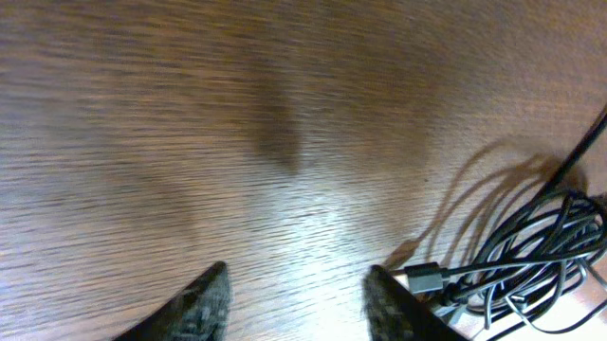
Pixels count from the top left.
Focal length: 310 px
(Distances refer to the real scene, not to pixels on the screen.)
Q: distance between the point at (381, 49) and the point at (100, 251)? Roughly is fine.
11 centimetres
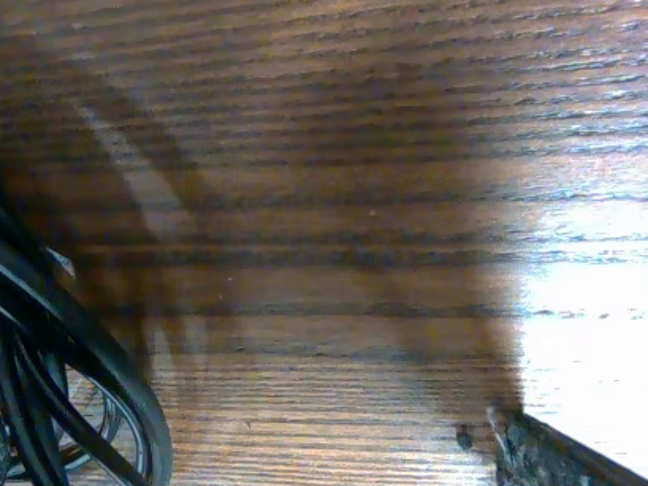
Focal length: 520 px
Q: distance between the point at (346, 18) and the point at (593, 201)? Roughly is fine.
5 centimetres
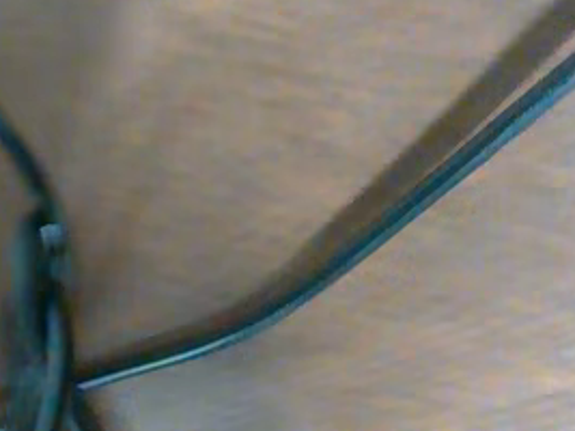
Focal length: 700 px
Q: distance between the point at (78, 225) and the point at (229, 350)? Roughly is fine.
4 centimetres
